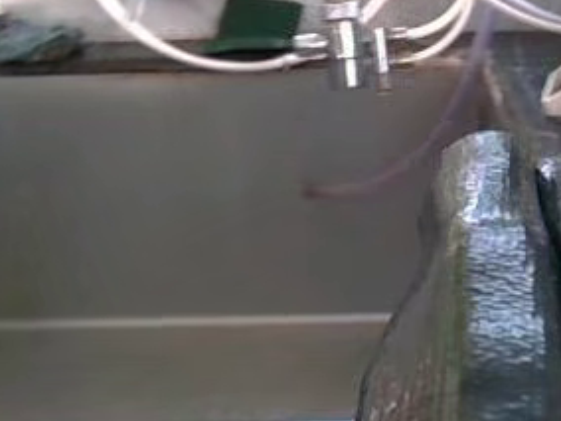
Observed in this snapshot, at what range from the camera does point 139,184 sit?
0.647 m

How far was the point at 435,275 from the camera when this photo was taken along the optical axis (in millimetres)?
68

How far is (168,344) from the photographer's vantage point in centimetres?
67.2

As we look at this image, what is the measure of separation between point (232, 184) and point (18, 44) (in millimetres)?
190

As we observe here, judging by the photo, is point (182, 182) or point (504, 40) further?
point (182, 182)

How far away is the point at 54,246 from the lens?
0.681 meters

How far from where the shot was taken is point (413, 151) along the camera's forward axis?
596mm

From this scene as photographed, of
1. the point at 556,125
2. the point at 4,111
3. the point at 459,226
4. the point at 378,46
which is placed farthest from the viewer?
the point at 4,111

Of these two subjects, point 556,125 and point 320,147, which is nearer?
point 556,125

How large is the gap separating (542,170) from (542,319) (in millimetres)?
32

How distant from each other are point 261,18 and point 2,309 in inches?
12.74

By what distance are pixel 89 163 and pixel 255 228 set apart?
13.7cm

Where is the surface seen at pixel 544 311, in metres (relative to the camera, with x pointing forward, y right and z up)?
(0.063, 0.021, -0.008)

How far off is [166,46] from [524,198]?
527mm

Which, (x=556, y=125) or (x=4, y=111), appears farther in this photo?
(x=4, y=111)

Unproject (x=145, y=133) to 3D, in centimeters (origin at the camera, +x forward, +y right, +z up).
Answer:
(62.9, -10.1, 6.1)

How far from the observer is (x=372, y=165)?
23.92 inches

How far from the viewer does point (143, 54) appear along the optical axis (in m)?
0.629

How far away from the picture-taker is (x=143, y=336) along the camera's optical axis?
0.687 m

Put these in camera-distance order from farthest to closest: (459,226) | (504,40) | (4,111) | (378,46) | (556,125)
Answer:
(4,111) → (504,40) → (378,46) → (556,125) → (459,226)

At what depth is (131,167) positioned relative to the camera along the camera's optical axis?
0.642m

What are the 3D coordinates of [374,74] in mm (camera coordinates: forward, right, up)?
(471, 56, 83)

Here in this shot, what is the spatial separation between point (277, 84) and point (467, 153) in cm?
51.4
